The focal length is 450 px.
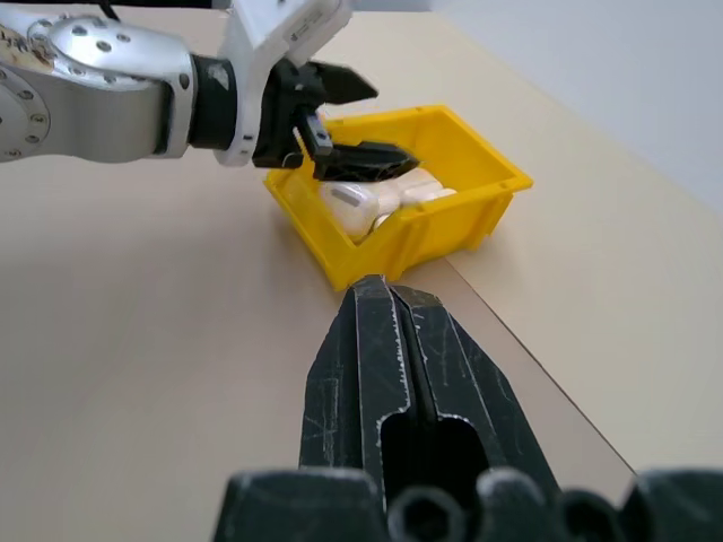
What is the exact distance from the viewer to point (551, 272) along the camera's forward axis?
397mm

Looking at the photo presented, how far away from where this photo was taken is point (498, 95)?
0.67m

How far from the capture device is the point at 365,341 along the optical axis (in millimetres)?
67

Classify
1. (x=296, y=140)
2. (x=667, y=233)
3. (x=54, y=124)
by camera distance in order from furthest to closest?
(x=667, y=233), (x=296, y=140), (x=54, y=124)

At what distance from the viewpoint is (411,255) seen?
0.32 m

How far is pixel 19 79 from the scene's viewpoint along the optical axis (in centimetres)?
18.6

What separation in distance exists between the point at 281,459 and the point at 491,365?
0.20m

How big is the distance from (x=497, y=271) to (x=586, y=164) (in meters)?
0.28

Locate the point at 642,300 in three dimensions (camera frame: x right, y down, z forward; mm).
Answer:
(259, 28, 399)

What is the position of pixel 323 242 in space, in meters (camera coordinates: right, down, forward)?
(-0.021, -0.019, 0.308)

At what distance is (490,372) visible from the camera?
0.07 meters

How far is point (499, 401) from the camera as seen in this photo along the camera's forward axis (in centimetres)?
6.2

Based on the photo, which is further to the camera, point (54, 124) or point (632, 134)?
point (632, 134)

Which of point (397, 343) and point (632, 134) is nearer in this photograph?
point (397, 343)

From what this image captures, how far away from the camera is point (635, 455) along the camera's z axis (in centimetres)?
28.7

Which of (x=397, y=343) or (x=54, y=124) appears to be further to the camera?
(x=54, y=124)

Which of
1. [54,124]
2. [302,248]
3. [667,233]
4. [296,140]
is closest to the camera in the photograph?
[54,124]

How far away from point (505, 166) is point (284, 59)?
0.638 ft

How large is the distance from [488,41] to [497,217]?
0.48 meters

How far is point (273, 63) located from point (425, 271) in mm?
196

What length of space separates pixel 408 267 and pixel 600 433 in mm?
176

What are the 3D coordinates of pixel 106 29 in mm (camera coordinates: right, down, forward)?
(-116, -112, 206)

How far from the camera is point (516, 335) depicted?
335 millimetres
